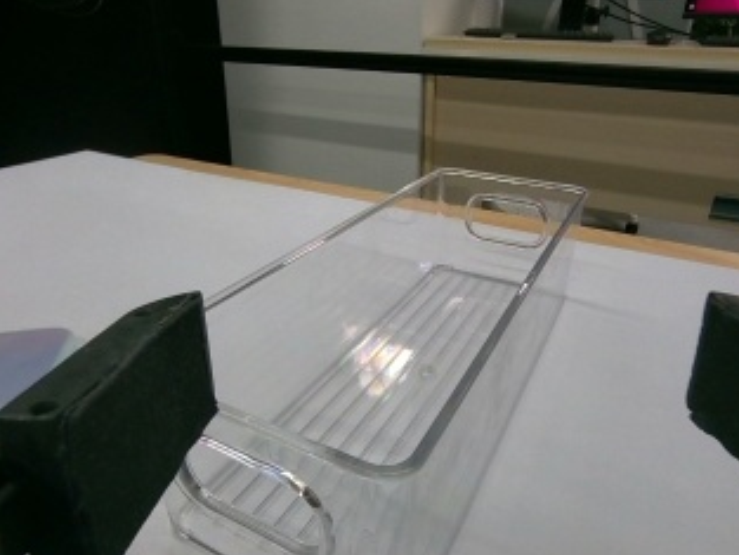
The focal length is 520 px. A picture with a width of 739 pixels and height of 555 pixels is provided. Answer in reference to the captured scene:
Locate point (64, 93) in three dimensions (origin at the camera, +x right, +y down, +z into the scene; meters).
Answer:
(-0.780, -0.474, 1.364)

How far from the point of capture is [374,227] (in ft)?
0.91

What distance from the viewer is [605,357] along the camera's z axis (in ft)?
0.88

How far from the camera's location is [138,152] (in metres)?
1.56

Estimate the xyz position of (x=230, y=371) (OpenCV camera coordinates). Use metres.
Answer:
(-0.053, 0.036, 0.200)

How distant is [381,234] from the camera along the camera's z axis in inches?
11.29

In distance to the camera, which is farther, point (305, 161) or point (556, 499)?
point (305, 161)

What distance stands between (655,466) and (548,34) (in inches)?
61.92

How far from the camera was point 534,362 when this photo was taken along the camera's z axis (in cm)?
25.5

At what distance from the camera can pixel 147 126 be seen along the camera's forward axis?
61.21 inches

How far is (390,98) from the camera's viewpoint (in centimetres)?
153.3

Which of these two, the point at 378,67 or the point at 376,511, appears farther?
the point at 378,67

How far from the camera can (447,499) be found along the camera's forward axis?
151 mm

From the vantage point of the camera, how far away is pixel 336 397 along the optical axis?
243 millimetres

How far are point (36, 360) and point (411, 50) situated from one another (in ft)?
4.48

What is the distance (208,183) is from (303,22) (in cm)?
116.5

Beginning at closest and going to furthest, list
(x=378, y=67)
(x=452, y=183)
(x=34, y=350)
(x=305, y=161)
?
1. (x=34, y=350)
2. (x=452, y=183)
3. (x=378, y=67)
4. (x=305, y=161)

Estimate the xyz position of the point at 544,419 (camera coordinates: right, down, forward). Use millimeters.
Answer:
(79, 64, 227)

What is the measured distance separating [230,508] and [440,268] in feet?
0.79

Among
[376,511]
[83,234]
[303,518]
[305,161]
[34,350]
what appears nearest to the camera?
[376,511]

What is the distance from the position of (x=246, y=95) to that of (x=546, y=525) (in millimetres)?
1821

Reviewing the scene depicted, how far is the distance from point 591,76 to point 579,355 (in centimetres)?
89.4
